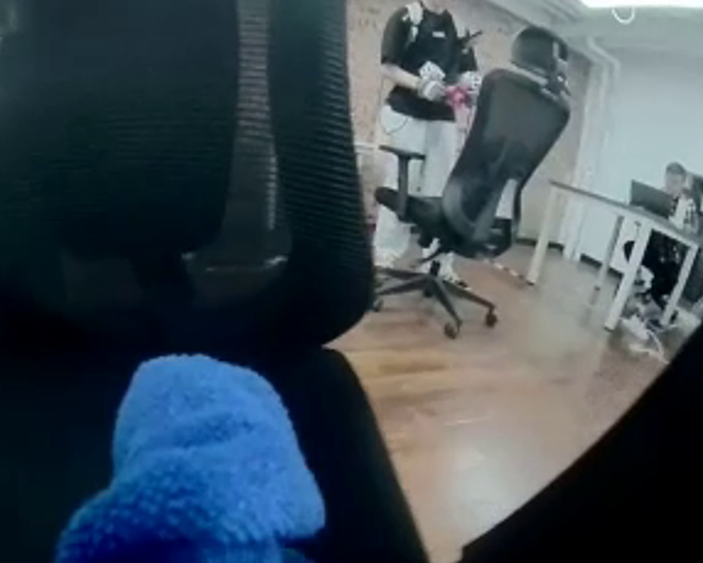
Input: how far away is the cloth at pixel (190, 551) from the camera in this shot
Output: Approximately 48 millimeters
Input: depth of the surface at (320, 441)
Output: Approximately 217 millimeters
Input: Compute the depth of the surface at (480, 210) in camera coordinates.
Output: Approximately 1590 millimeters
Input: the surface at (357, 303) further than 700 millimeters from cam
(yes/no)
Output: No
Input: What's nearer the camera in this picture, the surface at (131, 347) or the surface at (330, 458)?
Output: The surface at (330, 458)
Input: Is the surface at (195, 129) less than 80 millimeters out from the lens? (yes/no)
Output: No
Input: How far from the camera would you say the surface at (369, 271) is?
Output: Approximately 263 millimeters
